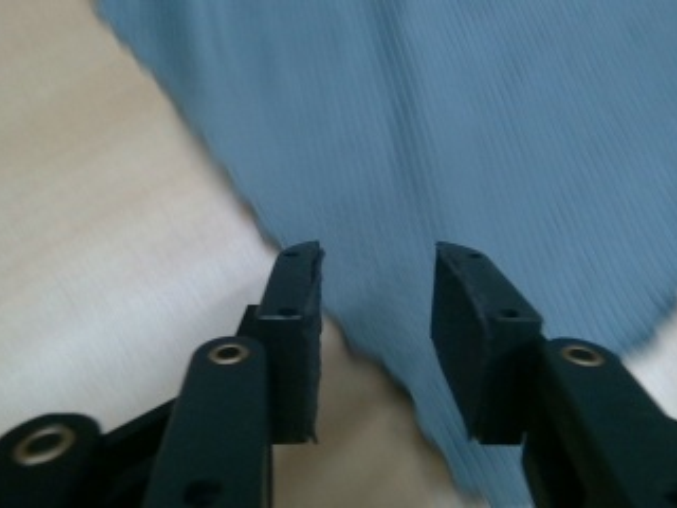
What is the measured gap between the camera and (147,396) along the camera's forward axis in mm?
115

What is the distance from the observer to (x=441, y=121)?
0.507ft

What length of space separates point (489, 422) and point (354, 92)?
0.12 metres

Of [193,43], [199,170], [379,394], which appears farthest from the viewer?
[193,43]

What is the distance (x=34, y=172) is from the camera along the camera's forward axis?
0.14 meters

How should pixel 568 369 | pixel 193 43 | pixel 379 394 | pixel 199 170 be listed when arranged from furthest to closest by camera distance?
pixel 193 43 > pixel 199 170 > pixel 379 394 > pixel 568 369

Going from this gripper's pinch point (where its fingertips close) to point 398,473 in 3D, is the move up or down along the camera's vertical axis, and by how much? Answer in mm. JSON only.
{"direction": "down", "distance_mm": 46}

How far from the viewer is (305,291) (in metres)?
0.08

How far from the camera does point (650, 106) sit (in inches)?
6.38

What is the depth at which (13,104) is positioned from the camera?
14.8 cm

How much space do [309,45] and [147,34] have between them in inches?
2.30

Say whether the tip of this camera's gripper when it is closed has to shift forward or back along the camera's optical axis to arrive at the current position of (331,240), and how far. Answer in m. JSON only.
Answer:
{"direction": "forward", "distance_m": 0.021}

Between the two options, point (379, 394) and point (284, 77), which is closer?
point (379, 394)

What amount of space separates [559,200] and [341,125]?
73mm

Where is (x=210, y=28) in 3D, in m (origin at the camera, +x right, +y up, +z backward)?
(-0.047, 0.082, -0.166)

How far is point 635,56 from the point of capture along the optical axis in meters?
0.17

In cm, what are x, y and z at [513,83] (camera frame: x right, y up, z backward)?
(6.2, 6.0, -16.3)

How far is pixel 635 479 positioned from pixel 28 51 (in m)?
0.20

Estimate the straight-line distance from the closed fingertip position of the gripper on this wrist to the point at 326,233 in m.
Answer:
0.03

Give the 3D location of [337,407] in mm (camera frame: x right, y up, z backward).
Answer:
(0, -39, -116)

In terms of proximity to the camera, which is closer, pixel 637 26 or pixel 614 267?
pixel 614 267

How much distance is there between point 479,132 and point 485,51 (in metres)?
0.04

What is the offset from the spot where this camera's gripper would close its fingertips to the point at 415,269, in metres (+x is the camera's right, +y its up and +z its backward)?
(0.014, 0.003, -0.019)

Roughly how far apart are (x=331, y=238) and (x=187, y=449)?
8.9cm

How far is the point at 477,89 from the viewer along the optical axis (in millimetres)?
161

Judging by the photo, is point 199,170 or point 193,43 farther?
point 193,43

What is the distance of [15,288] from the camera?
4.88 inches
